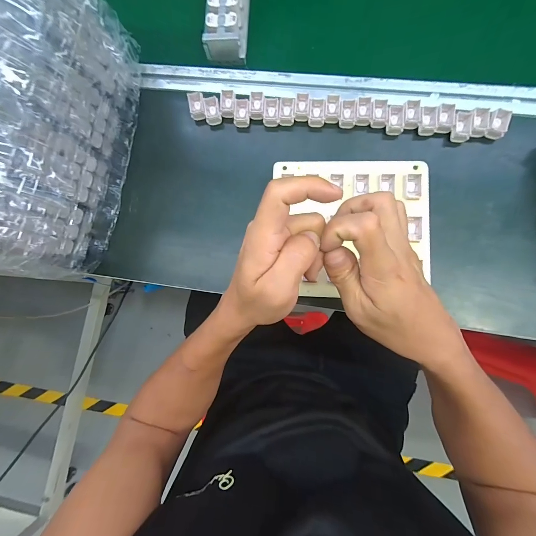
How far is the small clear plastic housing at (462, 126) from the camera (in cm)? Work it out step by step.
Edge pixels: (464, 110), (458, 143)
Real size ~ 4.4 cm
Size in pixels = sqrt((464 - 458)**2 + (143 - 110)**2) = 34 px
Focal length ~ 270 px
Depth = focal length * real size / size in pixels = 270 * 4.4 / 34 = 34.9 cm
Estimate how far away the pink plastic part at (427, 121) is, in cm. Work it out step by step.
Edge pixels: (430, 106), (425, 136)
Real size ~ 4.1 cm
Size in pixels = sqrt((430 - 425)**2 + (136 - 106)**2) = 30 px
Depth = focal length * real size / size in pixels = 270 * 4.1 / 30 = 36.9 cm
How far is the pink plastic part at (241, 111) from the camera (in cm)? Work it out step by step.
Edge pixels: (241, 98), (241, 128)
Real size ~ 4.3 cm
Size in pixels = 128 - 98 = 30 px
Depth = focal length * real size / size in pixels = 270 * 4.3 / 30 = 38.7 cm
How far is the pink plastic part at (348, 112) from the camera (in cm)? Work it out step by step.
Edge pixels: (348, 99), (346, 128)
Real size ~ 4.1 cm
Size in pixels = sqrt((348 - 346)**2 + (128 - 99)**2) = 29 px
Depth = focal length * real size / size in pixels = 270 * 4.1 / 29 = 38.2 cm
